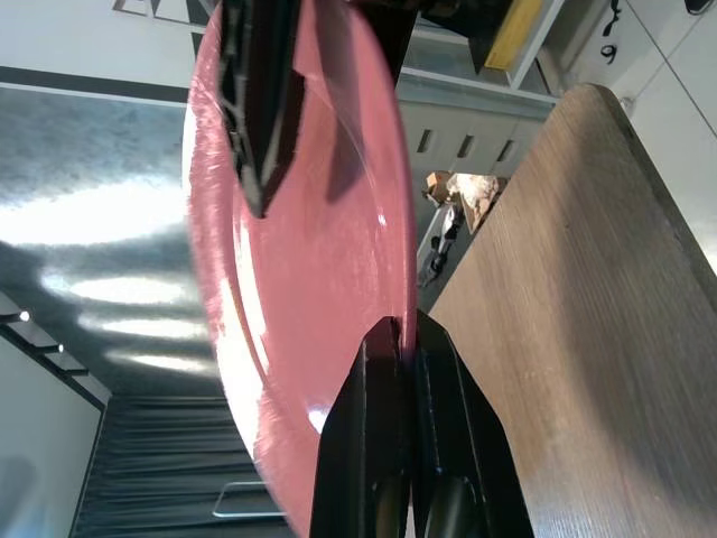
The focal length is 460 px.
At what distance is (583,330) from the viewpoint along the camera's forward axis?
8.63 inches

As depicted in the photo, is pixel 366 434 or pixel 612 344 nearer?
pixel 366 434

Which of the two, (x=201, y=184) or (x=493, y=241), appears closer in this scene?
(x=201, y=184)

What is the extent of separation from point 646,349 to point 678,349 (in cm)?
1.4

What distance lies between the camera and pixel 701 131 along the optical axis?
938 millimetres

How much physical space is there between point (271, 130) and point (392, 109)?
0.07 meters

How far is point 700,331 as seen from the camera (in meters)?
0.16

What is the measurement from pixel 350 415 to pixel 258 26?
9.9cm

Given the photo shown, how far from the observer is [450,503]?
64mm

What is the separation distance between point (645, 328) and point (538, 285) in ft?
0.26

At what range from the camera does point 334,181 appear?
13.8 centimetres

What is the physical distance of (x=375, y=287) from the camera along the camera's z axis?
124 millimetres

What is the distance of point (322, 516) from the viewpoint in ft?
0.20

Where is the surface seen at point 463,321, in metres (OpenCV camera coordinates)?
(0.080, 0.042, 0.365)

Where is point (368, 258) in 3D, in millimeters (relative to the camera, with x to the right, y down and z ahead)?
(2, -3, 127)

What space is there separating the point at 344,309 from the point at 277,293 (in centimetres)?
6.0

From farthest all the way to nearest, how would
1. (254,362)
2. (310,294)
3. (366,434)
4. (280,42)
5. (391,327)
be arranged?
(254,362) → (310,294) → (280,42) → (391,327) → (366,434)

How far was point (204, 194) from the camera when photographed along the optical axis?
0.727 ft

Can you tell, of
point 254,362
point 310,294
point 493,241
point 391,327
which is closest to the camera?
point 391,327

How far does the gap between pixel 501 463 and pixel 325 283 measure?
9.4cm

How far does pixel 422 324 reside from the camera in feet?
0.30

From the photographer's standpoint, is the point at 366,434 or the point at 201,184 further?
the point at 201,184

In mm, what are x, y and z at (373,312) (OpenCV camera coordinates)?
(3, 12, 127)
